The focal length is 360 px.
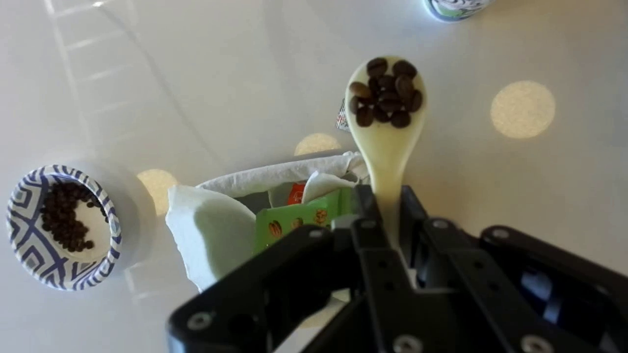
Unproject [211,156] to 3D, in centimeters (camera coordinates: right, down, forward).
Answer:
(-12.1, -2.5, 41.2)

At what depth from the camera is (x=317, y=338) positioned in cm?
8.3

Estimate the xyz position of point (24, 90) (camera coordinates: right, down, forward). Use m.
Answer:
(-0.362, -0.108, 0.445)

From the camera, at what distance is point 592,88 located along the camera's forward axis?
0.337m

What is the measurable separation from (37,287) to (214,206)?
357 millimetres

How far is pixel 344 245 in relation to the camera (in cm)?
12.4

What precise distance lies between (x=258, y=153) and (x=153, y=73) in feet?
0.499

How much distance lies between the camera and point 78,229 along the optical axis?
45.1 cm

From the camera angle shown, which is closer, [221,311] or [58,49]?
[221,311]

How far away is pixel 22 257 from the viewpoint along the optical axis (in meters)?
0.429

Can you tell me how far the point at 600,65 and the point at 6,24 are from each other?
653 millimetres

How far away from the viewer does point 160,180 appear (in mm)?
428

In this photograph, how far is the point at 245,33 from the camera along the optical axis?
0.386 meters

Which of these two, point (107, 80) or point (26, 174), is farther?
point (26, 174)

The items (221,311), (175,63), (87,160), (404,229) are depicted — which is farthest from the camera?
(87,160)

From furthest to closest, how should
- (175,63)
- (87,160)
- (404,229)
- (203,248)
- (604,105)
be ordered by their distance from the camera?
(87,160)
(175,63)
(604,105)
(203,248)
(404,229)

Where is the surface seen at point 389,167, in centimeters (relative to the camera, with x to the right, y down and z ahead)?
(3.3, -0.4, 16.1)

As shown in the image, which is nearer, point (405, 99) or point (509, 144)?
point (405, 99)

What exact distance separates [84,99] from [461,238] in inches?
18.32

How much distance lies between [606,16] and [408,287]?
0.381 meters

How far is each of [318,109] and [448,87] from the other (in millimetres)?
133

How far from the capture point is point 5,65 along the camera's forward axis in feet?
1.461

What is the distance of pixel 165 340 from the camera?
0.249 feet
